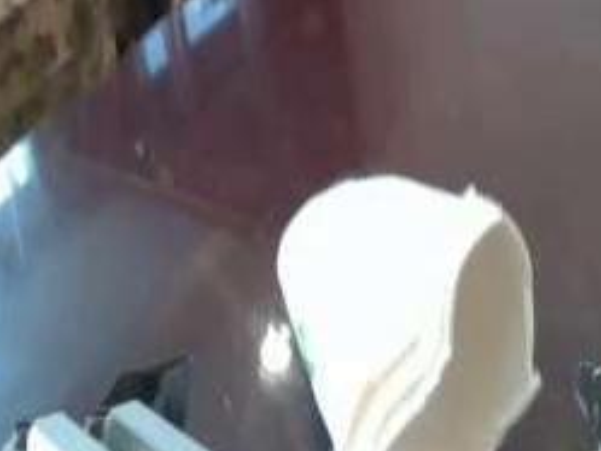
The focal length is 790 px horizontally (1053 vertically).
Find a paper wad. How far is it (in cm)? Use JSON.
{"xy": [409, 317], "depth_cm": 22.9}
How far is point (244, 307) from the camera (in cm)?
35.7
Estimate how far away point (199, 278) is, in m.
0.378
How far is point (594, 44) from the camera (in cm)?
46.1
